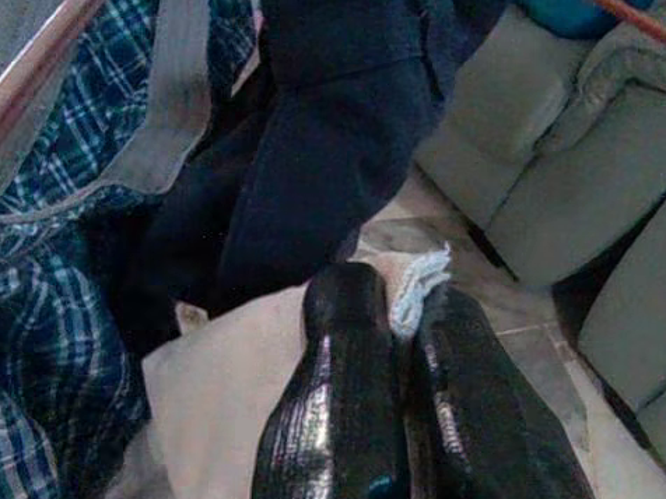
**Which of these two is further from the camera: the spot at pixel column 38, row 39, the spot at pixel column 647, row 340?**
the spot at pixel column 647, row 340

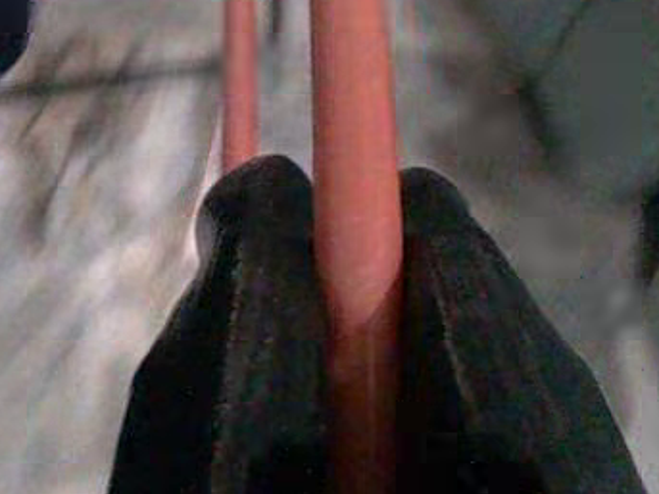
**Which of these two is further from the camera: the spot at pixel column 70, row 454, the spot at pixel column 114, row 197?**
the spot at pixel column 114, row 197

